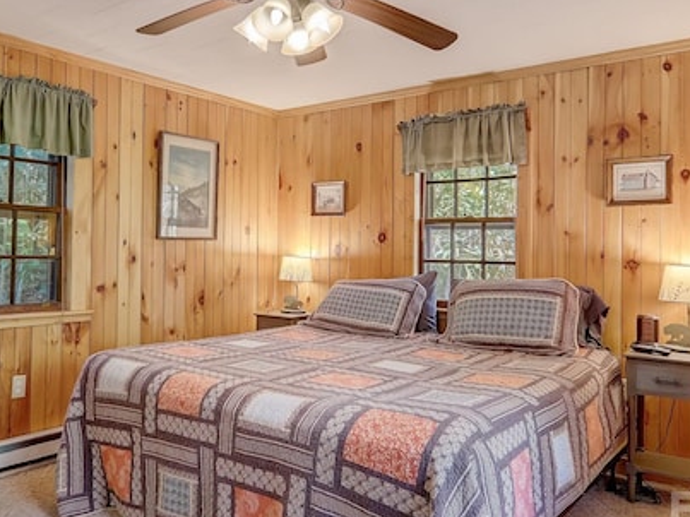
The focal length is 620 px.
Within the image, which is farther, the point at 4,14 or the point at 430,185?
the point at 430,185

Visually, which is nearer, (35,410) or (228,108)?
(35,410)

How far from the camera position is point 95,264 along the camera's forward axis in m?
3.61

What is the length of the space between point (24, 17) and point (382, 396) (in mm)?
2444

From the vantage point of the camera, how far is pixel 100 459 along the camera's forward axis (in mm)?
2603

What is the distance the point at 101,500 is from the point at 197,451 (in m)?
0.70

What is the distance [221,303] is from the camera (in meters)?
4.50

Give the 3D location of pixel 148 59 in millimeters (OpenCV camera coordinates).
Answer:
(-1153, -1168, 3513)

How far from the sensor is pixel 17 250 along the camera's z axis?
3343 mm

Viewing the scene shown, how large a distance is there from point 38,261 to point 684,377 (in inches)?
131

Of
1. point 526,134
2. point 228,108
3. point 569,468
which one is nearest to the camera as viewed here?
point 569,468

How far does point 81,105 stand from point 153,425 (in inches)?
78.4

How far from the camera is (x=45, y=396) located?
11.1 feet

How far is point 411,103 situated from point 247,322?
6.64 feet

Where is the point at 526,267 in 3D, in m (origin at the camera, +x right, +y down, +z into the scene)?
(1.08, 0.05, 3.84)

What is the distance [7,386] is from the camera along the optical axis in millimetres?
3193

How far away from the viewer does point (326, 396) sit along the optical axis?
84.9 inches

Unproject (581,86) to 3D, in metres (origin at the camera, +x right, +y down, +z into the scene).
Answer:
(1.35, -0.99, 3.63)

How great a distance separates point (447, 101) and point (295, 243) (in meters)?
1.60

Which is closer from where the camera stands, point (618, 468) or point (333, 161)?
point (618, 468)

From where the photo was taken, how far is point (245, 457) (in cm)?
213

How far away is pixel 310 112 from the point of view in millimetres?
4753

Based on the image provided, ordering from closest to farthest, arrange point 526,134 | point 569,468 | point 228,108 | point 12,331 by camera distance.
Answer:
1. point 569,468
2. point 12,331
3. point 526,134
4. point 228,108
